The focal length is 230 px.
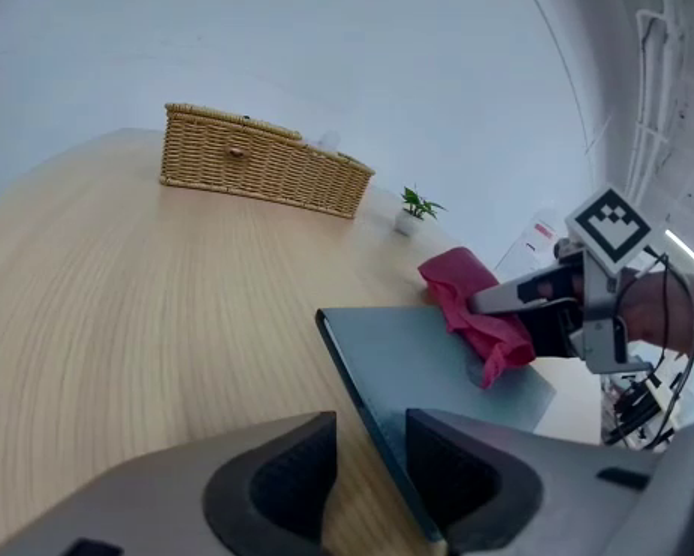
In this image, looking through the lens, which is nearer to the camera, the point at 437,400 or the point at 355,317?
the point at 437,400

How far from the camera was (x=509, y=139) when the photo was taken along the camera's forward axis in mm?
1040

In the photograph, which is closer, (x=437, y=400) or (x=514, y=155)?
(x=437, y=400)

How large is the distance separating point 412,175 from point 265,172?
2.939 feet

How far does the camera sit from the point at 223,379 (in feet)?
0.339

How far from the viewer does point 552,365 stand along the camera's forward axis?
268 mm

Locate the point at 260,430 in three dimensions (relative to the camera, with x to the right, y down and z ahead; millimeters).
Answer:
(-33, 56, 71)

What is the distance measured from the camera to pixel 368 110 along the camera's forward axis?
2.503 feet

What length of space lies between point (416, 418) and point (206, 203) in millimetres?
295

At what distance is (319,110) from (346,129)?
12.6 cm

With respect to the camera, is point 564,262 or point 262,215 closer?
point 564,262

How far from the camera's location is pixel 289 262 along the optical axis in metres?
0.214

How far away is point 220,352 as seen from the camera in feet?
0.377

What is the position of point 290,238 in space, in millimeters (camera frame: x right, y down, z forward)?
(-64, -46, 254)

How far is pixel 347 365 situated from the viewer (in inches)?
5.17

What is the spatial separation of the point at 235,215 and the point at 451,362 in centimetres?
27.1

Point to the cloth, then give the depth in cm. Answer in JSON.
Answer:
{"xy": [457, 280], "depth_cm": 23.4}

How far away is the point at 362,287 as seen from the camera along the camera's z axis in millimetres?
227
